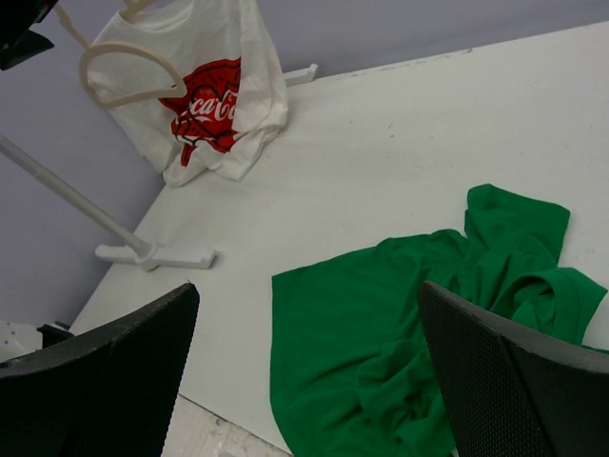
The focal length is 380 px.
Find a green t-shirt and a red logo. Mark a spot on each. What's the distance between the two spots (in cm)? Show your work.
Green t-shirt: at (363, 340), depth ≈ 45.2 cm
Red logo: at (206, 111), depth ≈ 84.7 cm
Offset in the image plane ≈ 50.6 cm
Depth offset = 84.7 - 45.2 = 39.5 cm
Total distance = √(offset in the image plane² + depth offset²) = √(50.6² + 39.5²) = 64.2 cm
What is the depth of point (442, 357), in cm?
12.2
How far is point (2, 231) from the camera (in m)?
0.710
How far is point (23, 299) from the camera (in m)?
0.747
